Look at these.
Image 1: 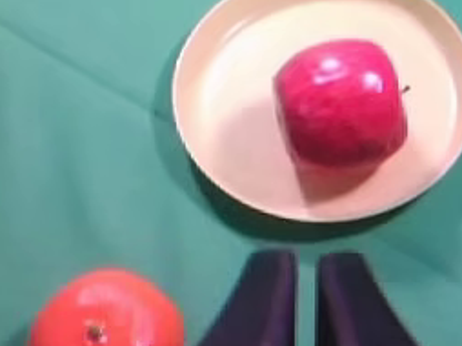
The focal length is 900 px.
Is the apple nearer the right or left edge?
right
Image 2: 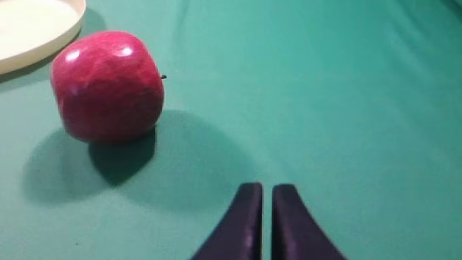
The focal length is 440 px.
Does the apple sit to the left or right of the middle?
left
